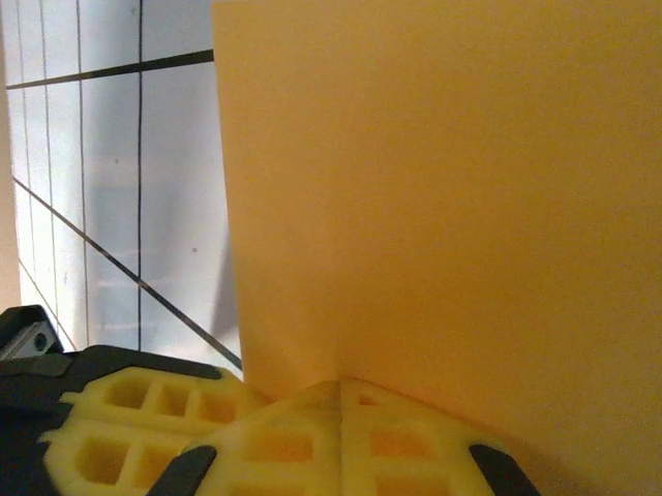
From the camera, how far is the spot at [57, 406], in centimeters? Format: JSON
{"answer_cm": 9.7}
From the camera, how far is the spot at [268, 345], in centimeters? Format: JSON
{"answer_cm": 11.4}
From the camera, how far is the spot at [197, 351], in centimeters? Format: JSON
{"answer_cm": 16.3}
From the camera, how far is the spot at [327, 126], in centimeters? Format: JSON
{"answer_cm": 8.2}
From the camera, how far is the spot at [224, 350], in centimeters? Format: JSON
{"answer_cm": 14.6}
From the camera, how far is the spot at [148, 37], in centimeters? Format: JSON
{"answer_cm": 17.0}
